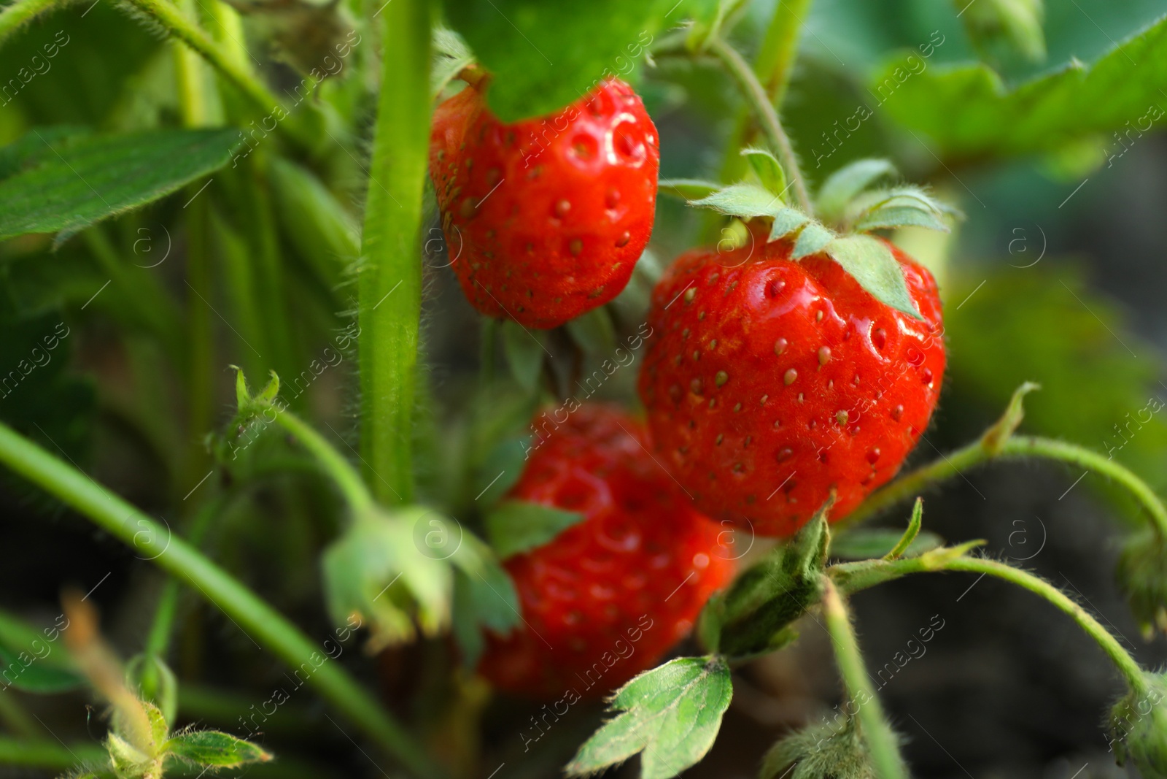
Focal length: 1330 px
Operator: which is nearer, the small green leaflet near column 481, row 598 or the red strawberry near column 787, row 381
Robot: red strawberry
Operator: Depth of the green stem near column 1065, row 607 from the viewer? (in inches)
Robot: 4.8
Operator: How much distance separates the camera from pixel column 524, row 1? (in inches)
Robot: 4.2
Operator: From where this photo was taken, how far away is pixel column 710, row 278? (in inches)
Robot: 5.2
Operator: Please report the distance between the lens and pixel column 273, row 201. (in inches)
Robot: 6.2
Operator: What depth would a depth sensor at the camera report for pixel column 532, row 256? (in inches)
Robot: 4.8
